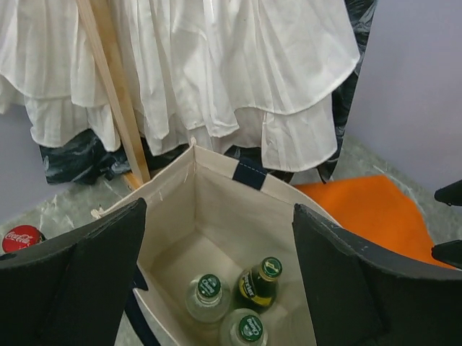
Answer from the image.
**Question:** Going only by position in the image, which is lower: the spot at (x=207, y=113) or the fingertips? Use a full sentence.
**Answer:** The fingertips are lower in the image.

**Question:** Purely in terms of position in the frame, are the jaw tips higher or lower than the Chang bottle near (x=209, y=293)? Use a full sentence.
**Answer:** In the frame, the jaw tips appear higher than the Chang bottle near (x=209, y=293).

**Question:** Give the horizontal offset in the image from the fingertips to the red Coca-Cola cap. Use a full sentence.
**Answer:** Seen from the wrist camera, the red Coca-Cola cap is offset from the fingertips by 16.9 cm to the left.

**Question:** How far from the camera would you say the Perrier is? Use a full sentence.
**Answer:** The camera is separated from the Perrier by 37.7 cm.

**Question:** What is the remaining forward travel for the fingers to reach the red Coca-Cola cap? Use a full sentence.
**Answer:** In the pointing direction, the distance still to close between the jaws and the red Coca-Cola cap is 2.8 cm.

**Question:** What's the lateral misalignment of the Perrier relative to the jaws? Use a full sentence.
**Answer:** Measured sideways from the fingers, the position of the Perrier is 4.0 cm to the right.

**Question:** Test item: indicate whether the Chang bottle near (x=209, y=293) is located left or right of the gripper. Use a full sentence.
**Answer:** In this image, the Chang bottle near (x=209, y=293) sits on the gripper's left.

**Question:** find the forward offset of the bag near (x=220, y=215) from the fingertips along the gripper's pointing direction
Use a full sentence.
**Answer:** Moving straight along its axis, the tool tip reaches the level of the bag near (x=220, y=215) after 15.4 cm.

